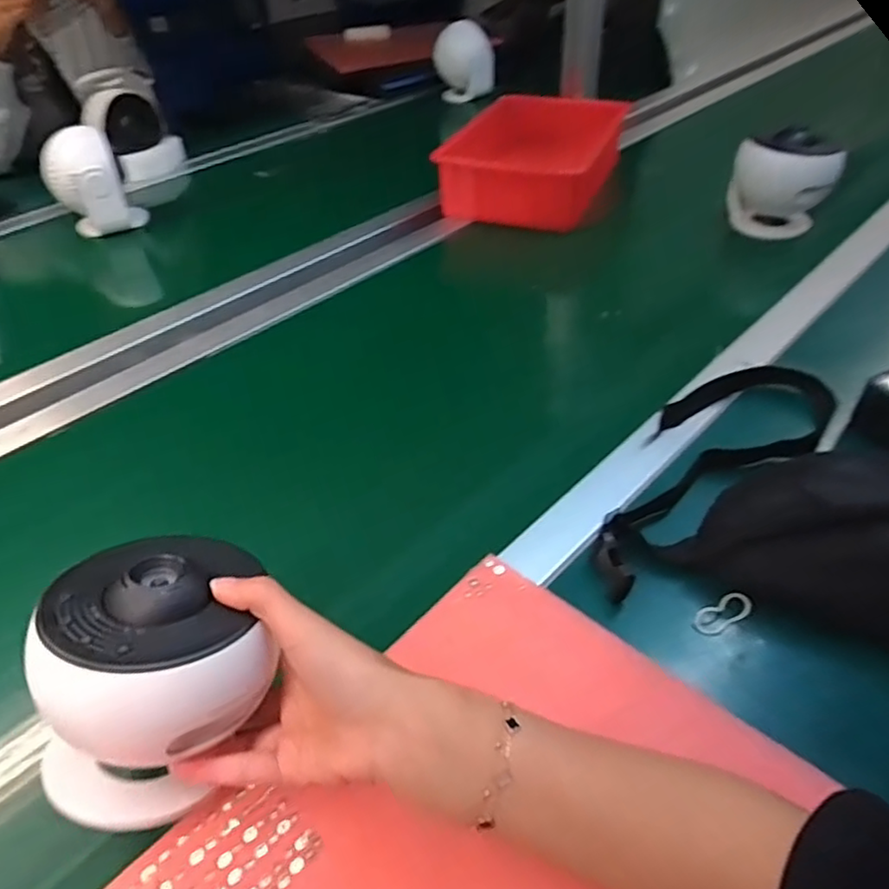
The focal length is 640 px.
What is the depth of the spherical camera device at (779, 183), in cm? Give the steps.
Edge pixels: (732, 169), (844, 169)
True size ≈ 16.2 cm
Size in pixels = 844 - 732 = 112 px
Distance from the camera = focal length · true size / size in pixels = 640 · 16.2 / 112 = 92.6 cm
